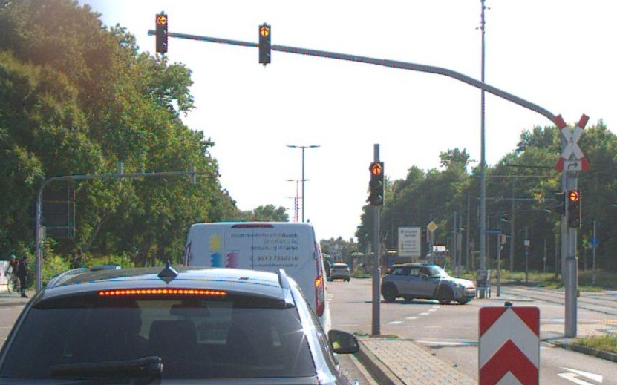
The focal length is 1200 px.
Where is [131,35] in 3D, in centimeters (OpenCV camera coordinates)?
(-1018, -858, 6936)

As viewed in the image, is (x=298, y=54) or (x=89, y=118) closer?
(x=298, y=54)

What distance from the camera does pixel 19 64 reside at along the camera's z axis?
62.5m

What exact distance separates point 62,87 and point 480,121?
68.5 ft

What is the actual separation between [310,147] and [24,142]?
2544 centimetres

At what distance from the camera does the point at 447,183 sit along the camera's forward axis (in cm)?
1004

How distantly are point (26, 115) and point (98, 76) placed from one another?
8909 mm

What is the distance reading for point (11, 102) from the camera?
190 feet

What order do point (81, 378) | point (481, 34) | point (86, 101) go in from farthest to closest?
point (86, 101) → point (481, 34) → point (81, 378)

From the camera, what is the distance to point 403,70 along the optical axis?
89.1 ft

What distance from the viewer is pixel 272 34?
1058 inches

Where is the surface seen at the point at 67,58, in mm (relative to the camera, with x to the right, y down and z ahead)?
(-12738, -6706, 63421)

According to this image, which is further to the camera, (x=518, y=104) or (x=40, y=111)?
(x=40, y=111)

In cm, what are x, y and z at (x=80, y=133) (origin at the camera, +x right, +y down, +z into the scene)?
(-1154, -286, 6072)

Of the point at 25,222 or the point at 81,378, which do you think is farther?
the point at 25,222

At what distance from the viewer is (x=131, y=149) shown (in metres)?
66.4

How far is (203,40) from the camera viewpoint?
27015 millimetres

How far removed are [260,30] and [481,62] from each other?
99.9 ft

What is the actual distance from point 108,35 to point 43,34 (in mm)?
3644

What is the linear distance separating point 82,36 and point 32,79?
38.7ft

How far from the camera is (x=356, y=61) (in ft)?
89.2

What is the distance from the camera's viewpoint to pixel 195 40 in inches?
1066

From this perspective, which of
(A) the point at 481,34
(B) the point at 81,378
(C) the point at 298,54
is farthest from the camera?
(A) the point at 481,34
